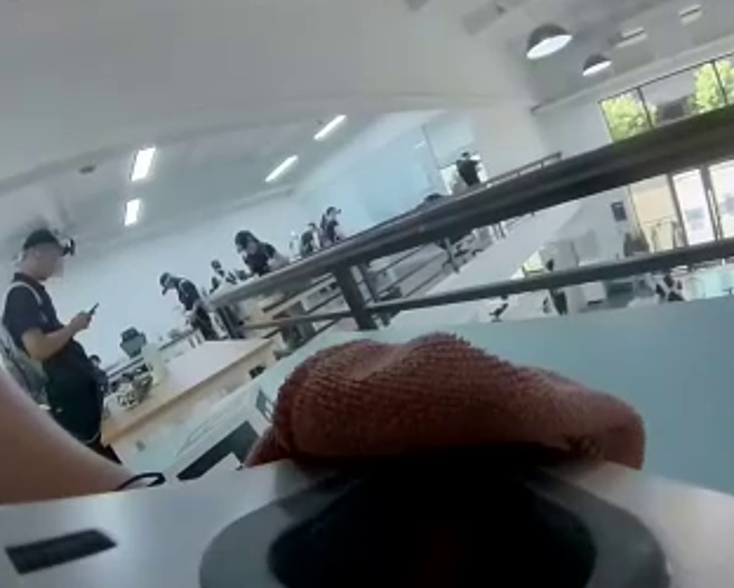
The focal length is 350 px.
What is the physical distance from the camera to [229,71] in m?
2.578

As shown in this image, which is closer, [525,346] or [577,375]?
[577,375]

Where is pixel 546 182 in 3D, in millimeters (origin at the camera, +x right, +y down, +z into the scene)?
(341, -214, 600)

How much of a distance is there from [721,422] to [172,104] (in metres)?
3.122

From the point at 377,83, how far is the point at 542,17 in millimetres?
3617

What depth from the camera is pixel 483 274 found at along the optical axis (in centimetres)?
413.1

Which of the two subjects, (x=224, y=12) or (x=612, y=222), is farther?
(x=612, y=222)

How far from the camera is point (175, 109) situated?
2326 millimetres

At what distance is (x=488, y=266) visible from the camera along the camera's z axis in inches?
166.60

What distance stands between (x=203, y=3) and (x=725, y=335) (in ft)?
12.221

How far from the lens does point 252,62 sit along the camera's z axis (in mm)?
2698

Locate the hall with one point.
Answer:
(50, 323)

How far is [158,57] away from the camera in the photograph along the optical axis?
7.291ft

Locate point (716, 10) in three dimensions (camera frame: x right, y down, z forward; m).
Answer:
(5.373, -4.555, 2.892)

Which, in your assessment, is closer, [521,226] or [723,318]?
[723,318]

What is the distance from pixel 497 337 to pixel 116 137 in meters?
2.653

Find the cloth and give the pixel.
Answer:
(450, 398)

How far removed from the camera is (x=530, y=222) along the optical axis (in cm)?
533.3

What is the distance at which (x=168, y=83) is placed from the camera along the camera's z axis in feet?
7.503
